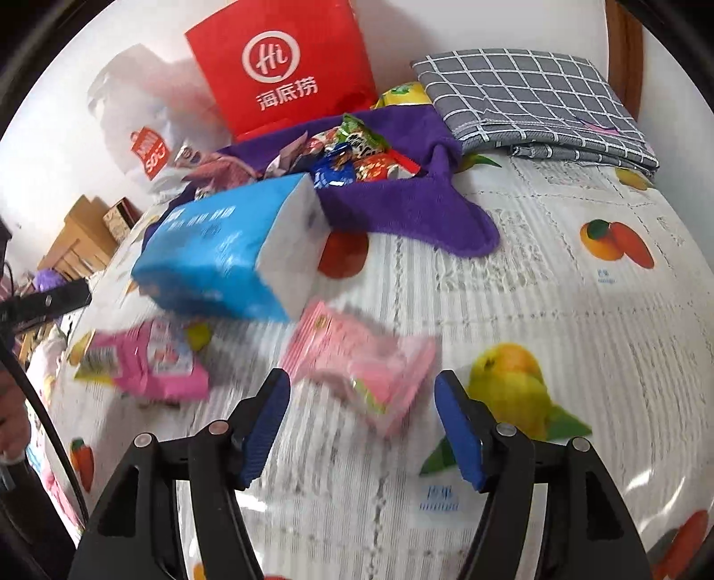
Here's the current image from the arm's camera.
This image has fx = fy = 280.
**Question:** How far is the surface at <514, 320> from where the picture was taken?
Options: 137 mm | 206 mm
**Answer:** 137 mm

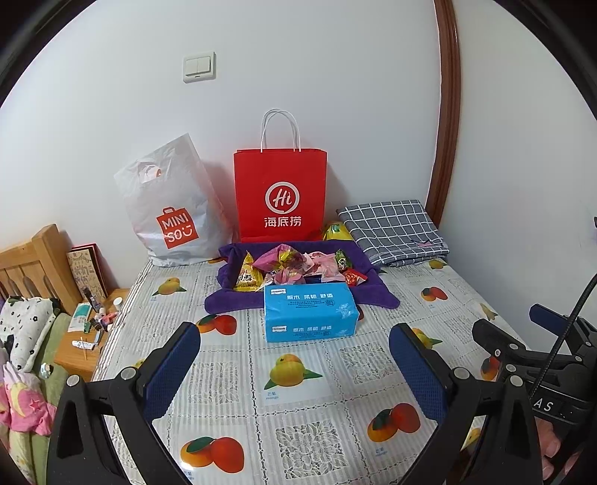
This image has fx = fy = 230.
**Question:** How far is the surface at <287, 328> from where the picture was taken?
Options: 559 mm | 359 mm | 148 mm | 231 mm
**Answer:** 359 mm

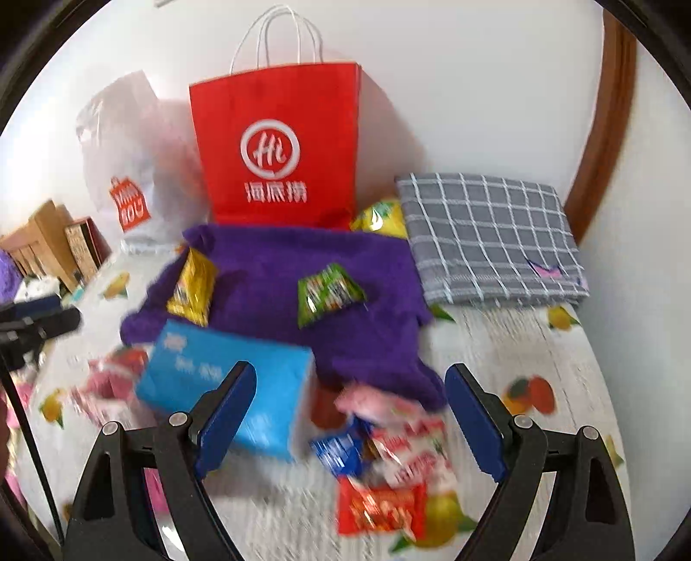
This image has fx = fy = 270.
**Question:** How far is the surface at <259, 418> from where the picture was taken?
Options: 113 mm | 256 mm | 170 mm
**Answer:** 170 mm

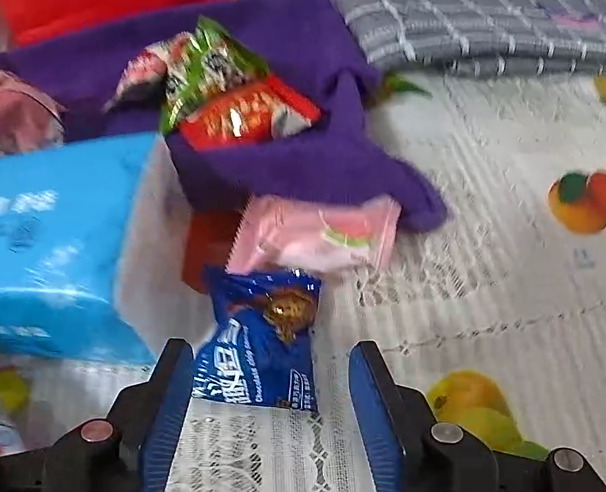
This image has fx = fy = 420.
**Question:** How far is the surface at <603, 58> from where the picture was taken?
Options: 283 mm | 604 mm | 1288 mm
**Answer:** 283 mm

